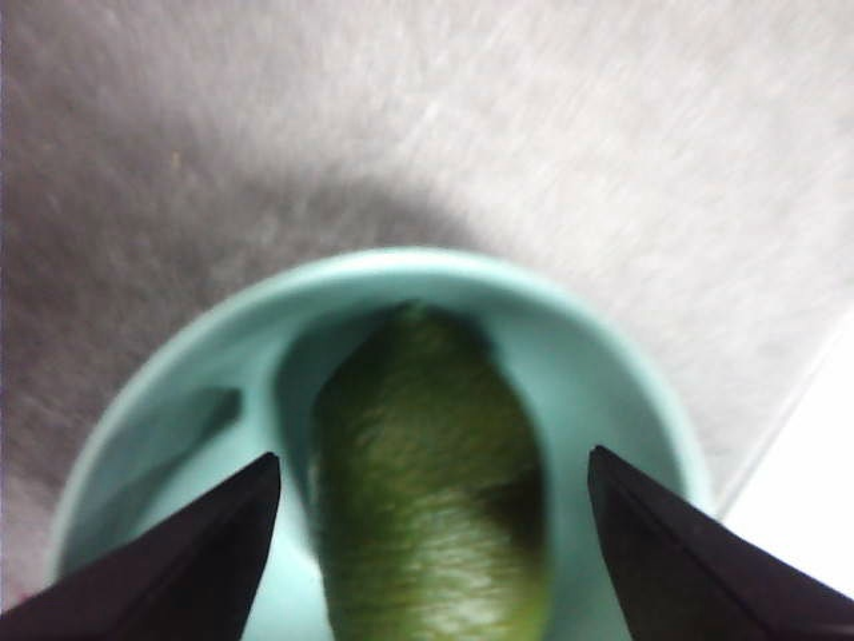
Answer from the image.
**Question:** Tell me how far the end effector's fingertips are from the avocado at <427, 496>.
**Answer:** approximately 0.4 inches

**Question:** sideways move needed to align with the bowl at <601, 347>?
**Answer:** right by 1.3 inches

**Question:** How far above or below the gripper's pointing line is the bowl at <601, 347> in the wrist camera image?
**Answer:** up by 0.9 inches

